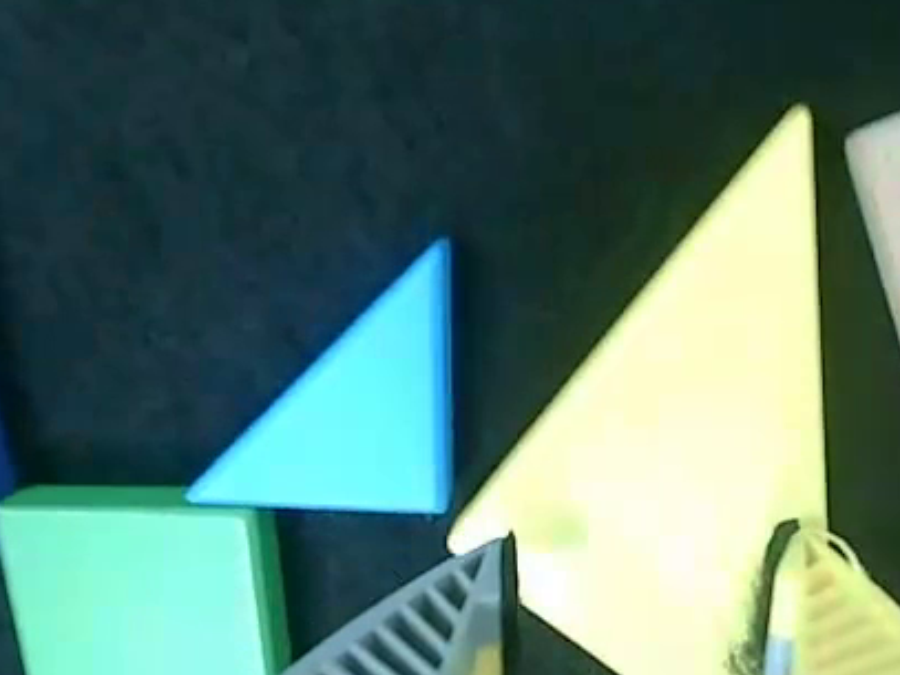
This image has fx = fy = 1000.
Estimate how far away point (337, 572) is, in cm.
13.5
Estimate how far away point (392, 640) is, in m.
0.102
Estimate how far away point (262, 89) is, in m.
0.116
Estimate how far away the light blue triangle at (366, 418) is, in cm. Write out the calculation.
Physical size ≈ 2.4 cm
Opposite edges: (311, 362), (450, 502)
Apparent size = √((450 - 311)² + (502 - 362)²) = 197 px
Depth = focal length · physical size / apparent size = 1000 · 2.4 / 197 = 12.2 cm
